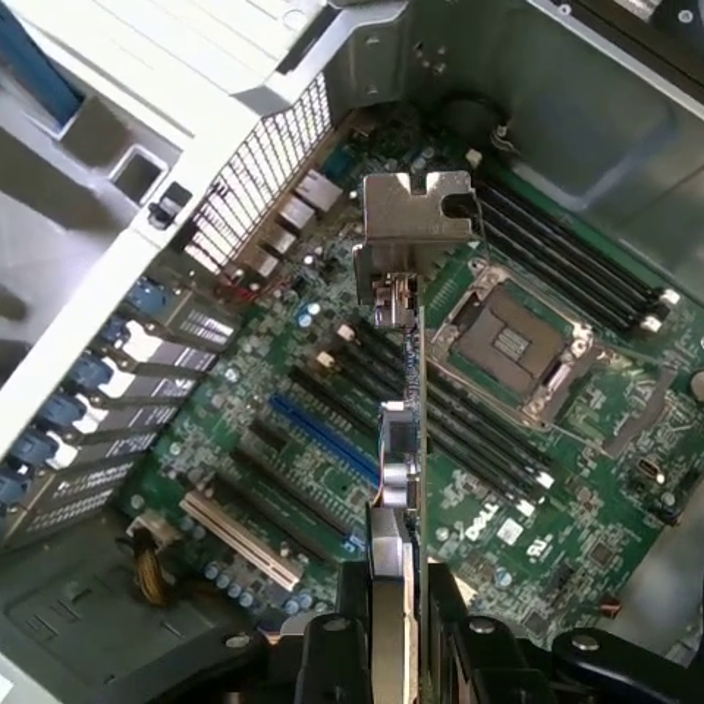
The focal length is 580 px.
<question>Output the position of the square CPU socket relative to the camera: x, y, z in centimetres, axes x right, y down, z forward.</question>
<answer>(9.9, -1.1, 36.1)</answer>
